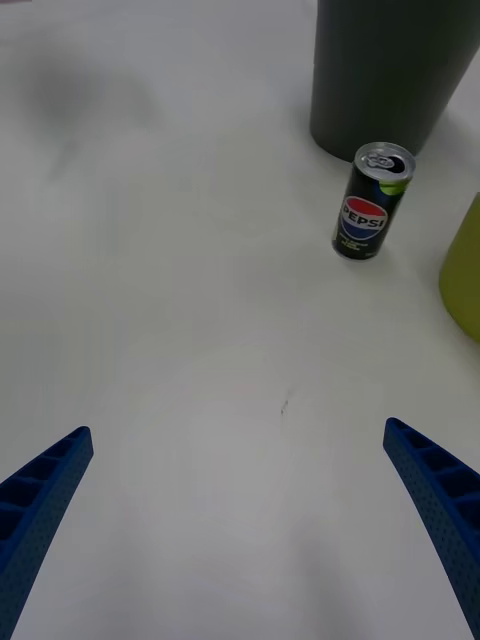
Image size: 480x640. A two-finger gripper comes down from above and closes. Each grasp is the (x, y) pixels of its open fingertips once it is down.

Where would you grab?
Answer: [[335, 175], [413, 202]]

